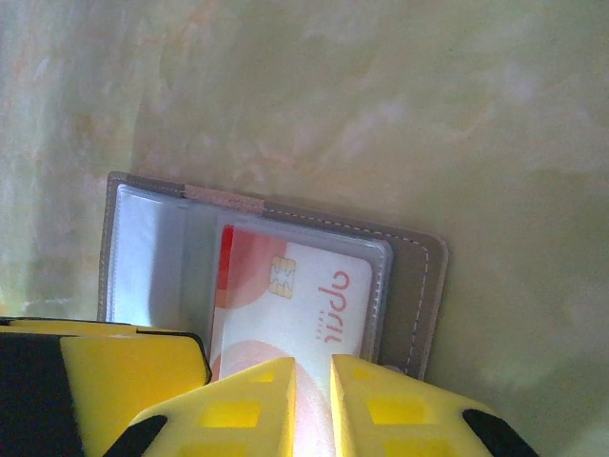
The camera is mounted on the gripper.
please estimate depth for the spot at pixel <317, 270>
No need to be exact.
4 inches
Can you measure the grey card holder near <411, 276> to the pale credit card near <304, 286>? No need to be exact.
1 inch
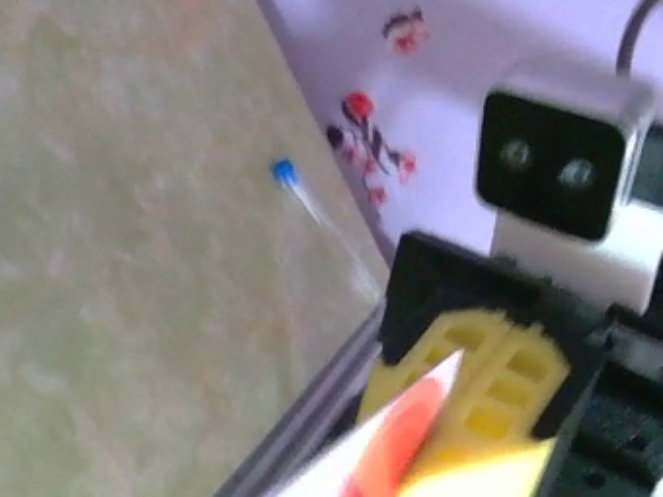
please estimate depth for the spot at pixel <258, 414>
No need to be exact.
20 inches
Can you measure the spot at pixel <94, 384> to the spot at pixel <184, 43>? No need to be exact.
12 inches
